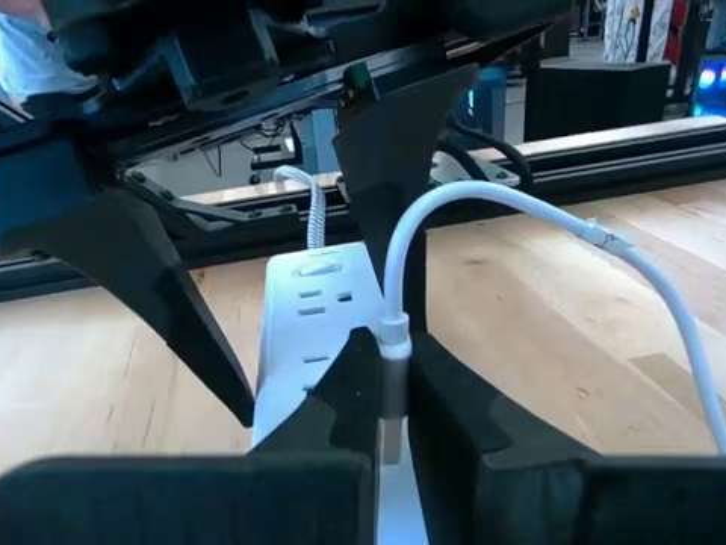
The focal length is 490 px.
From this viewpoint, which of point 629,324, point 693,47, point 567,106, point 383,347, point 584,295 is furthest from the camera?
point 693,47

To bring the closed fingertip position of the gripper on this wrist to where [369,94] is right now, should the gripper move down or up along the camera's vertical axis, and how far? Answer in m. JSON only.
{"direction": "up", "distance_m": 0.062}

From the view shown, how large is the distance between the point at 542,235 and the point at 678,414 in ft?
0.510

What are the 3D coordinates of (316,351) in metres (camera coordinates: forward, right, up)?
(0.142, -0.013, -0.023)

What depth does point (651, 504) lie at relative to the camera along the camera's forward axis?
3.5 centimetres

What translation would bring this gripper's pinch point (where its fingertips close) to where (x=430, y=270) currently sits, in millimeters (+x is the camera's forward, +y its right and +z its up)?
(167, 31, 19)

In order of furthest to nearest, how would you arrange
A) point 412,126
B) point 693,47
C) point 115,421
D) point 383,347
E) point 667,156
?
point 693,47, point 667,156, point 115,421, point 412,126, point 383,347

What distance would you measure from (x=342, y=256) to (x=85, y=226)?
9.3 centimetres

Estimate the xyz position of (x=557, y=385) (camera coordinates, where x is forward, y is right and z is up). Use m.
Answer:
(0.183, 0.071, -0.041)

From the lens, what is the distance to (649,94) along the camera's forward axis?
2.120 metres

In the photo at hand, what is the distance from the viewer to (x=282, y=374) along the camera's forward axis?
0.445 feet

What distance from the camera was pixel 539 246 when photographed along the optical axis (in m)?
0.290

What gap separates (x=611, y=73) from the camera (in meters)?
2.104

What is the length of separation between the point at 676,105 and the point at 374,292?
12.596 ft

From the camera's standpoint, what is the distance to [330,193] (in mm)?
357

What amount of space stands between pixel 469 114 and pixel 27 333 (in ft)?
7.230

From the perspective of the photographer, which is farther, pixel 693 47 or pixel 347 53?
pixel 693 47

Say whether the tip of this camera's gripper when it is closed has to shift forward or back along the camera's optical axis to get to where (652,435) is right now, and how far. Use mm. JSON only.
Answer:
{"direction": "forward", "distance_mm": 48}

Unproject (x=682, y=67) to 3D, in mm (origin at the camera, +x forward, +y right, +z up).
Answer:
(3161, 2042, 1310)

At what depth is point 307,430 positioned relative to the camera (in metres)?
0.063

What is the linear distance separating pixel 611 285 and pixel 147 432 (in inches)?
8.60

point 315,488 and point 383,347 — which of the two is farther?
point 383,347

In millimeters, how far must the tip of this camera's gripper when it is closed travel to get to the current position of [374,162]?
50

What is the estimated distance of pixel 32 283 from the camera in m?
0.297

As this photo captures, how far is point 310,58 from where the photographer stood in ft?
0.411

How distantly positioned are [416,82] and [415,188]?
2.8 cm

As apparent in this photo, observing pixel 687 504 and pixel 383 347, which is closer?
pixel 687 504
